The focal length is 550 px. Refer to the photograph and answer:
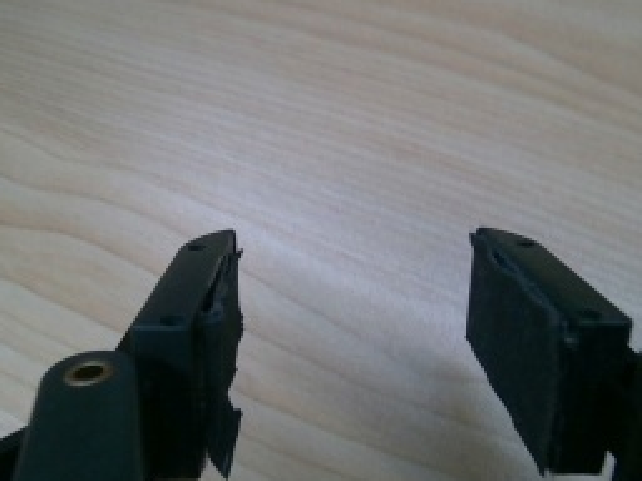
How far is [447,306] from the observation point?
0.439 ft

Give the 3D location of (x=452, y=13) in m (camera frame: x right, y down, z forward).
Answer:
(0.045, -0.077, 0.185)

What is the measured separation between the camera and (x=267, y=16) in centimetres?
19.7

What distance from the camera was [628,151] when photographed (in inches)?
5.87

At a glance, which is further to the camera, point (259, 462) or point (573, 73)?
point (573, 73)

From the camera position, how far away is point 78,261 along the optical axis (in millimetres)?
154

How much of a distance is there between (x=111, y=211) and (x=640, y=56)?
0.166 metres

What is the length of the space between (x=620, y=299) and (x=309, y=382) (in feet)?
0.249

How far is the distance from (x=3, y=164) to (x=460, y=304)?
0.151 m

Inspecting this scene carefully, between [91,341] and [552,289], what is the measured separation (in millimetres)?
114

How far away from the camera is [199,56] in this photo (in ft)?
0.626

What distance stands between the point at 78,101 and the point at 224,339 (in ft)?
0.466

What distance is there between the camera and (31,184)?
0.561 feet

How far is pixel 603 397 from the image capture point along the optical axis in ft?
0.231

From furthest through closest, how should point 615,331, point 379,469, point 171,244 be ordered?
point 171,244, point 379,469, point 615,331

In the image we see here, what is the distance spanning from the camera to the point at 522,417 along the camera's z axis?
8.1cm

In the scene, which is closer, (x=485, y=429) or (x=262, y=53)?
(x=485, y=429)

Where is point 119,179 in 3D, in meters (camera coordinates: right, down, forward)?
(-0.063, -0.019, 0.168)

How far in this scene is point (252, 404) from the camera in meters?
0.128

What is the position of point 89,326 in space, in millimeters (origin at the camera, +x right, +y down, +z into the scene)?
(-61, 23, 143)

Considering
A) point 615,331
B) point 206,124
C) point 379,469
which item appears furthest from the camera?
point 206,124

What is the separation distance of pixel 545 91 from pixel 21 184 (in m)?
0.165

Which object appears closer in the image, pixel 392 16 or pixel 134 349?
pixel 134 349
